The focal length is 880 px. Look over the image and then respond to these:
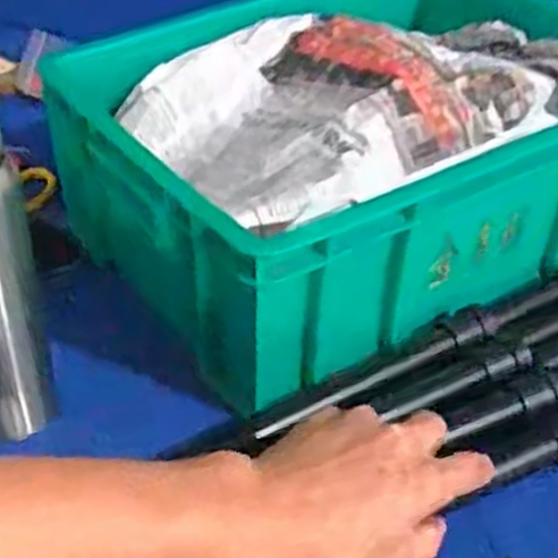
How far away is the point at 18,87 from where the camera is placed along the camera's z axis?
0.908 meters

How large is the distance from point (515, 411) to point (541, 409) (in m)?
0.017

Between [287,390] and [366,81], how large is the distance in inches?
9.00

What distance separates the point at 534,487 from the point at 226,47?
1.332 feet

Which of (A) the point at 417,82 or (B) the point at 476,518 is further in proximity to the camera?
(A) the point at 417,82

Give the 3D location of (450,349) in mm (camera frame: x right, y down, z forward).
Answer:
(115, 48, 606)

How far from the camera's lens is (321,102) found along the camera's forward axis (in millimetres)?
658

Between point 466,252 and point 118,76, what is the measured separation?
294 mm

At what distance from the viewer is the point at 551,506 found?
20.45 inches

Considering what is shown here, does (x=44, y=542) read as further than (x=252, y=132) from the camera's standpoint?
No

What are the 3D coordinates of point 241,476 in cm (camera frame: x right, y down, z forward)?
(-1.8, 9.6, 42.2)

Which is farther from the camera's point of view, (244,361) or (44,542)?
(244,361)

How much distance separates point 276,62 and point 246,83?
2.8 cm

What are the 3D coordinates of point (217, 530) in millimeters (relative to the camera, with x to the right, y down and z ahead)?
(-29, 118, 406)

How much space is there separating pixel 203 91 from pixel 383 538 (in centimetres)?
39.7

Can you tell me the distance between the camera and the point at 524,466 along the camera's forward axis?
0.536 metres

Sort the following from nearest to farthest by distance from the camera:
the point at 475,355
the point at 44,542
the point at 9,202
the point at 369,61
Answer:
the point at 44,542, the point at 9,202, the point at 475,355, the point at 369,61

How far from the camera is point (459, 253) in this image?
621mm

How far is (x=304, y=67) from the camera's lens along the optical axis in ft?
2.291

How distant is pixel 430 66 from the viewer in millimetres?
660

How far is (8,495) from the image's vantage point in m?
0.366

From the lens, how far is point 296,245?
504 mm

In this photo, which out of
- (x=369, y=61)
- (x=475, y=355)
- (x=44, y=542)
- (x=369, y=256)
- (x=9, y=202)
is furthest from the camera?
(x=369, y=61)
